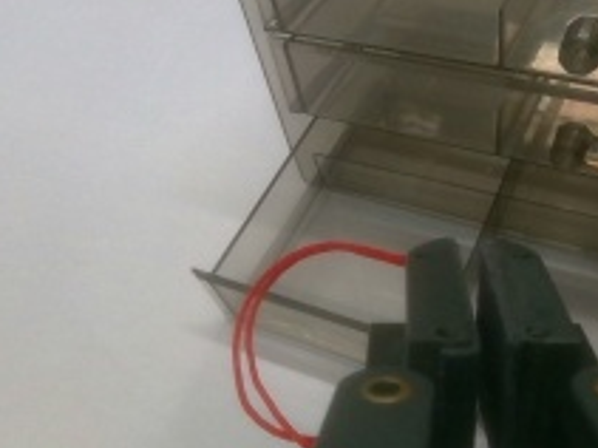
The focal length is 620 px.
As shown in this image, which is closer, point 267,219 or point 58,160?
point 267,219

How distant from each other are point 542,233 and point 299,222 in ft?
0.30

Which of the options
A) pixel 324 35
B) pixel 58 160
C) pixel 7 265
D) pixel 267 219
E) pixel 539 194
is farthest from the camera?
pixel 58 160

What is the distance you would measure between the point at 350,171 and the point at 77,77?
0.17 metres

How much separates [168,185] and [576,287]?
6.80 inches

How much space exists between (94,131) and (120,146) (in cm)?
2.0

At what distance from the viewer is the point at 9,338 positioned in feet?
0.80

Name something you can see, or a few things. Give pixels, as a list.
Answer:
- thin red cord (250,318)

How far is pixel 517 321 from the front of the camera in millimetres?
74

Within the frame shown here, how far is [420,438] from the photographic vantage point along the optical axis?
0.06m

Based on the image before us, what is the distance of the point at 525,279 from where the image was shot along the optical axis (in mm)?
84

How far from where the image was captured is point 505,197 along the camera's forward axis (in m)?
0.22

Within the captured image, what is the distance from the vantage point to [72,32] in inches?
14.74

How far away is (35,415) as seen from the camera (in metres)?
0.22

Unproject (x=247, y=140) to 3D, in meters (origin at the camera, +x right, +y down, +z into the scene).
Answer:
(-0.021, -0.037, 0.285)

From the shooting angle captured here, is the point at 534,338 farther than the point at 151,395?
No

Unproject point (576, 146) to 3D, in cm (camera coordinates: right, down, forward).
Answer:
(7.8, -2.2, 16.4)

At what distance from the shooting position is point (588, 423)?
60 millimetres
